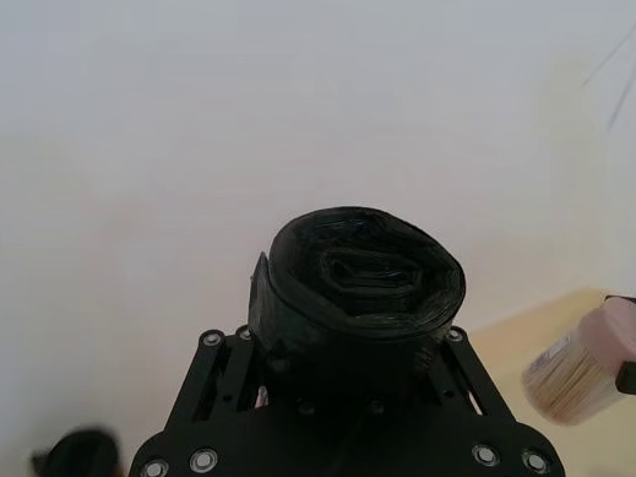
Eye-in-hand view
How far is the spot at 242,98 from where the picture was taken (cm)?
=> 27.2 centimeters.
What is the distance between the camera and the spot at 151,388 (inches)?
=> 12.1 inches.
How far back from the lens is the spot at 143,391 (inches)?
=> 12.0 inches.
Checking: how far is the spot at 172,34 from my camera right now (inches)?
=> 9.5 inches.
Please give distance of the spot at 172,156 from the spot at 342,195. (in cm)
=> 12.4 centimeters.
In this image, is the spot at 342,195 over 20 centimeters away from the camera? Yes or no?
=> Yes.
